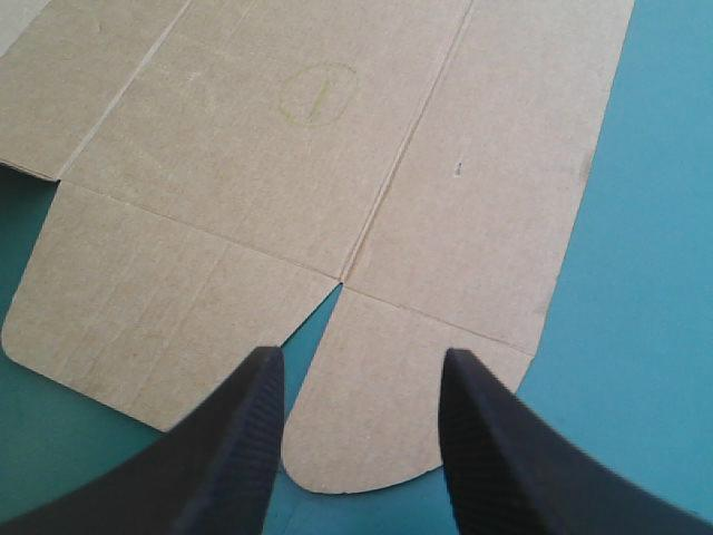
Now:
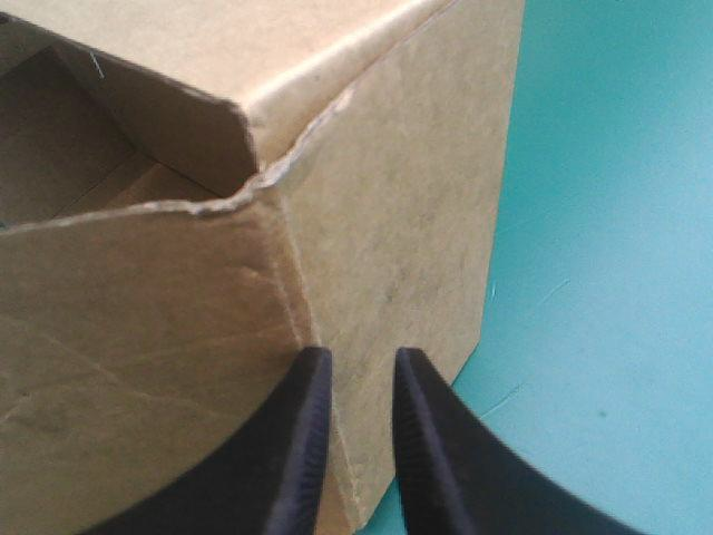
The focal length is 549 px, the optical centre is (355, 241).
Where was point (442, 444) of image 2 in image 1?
on the gripper
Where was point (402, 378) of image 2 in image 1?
on the gripper
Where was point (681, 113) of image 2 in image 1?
out of view
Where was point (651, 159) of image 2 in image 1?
out of view
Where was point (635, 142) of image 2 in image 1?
out of view
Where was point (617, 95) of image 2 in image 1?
out of view
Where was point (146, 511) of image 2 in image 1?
on the gripper
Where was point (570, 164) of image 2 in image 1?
out of view
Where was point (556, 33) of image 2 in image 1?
out of view
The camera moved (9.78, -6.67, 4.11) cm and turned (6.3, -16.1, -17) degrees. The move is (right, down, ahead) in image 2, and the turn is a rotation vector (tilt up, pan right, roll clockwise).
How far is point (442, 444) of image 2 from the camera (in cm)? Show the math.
In image 1: it moves with the camera, so can't triangulate
Depth ≈ 8.1 cm
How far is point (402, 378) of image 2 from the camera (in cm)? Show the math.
In image 1: it moves with the camera, so can't triangulate
Depth ≈ 10.4 cm
